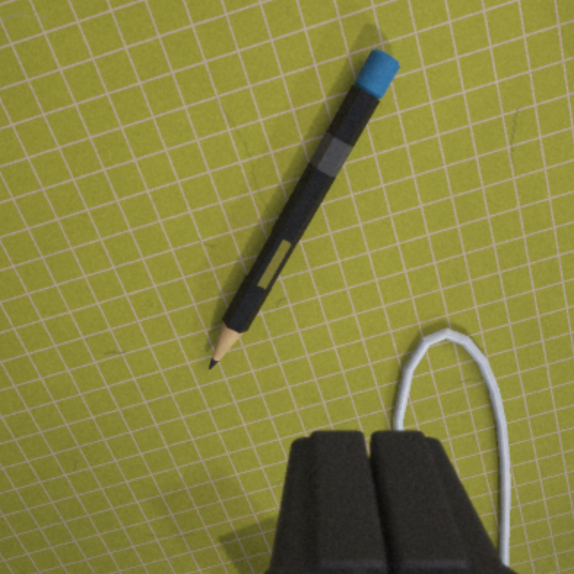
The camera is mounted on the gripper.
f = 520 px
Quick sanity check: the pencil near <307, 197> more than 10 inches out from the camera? no
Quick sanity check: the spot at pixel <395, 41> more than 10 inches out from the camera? no
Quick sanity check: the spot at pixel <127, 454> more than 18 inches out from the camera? no
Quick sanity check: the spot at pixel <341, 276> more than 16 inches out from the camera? no
